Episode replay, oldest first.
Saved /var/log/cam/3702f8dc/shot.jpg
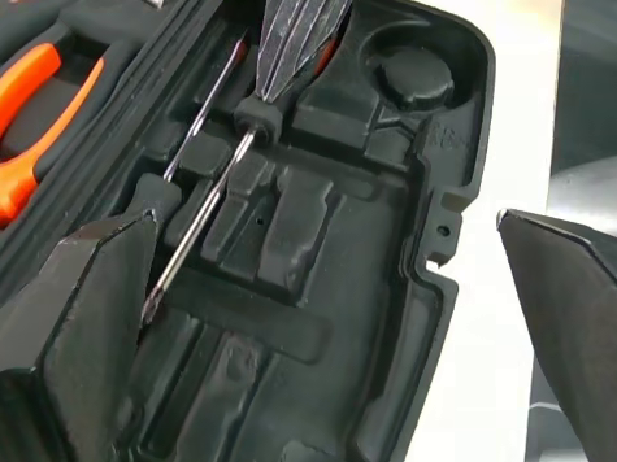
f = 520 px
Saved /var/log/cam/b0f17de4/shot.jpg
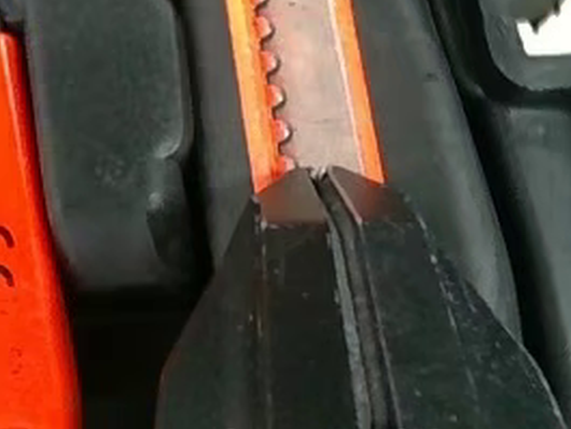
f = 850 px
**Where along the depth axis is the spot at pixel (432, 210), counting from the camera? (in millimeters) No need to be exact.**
101 millimetres

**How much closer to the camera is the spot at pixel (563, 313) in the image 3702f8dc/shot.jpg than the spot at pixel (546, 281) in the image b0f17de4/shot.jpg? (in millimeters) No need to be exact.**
21 millimetres

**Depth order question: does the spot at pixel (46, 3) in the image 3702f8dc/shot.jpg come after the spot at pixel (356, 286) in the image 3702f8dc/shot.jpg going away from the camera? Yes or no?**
yes

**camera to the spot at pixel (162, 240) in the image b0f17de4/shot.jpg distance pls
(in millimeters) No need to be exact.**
106 millimetres

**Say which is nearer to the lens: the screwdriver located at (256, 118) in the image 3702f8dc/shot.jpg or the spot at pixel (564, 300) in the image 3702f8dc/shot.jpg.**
the spot at pixel (564, 300) in the image 3702f8dc/shot.jpg

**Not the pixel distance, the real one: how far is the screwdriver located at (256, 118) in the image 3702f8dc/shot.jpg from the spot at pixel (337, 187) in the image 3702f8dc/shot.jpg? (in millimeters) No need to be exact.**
47 millimetres

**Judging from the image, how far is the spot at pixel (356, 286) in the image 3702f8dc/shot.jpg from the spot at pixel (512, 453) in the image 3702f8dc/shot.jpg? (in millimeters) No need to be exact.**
89 millimetres

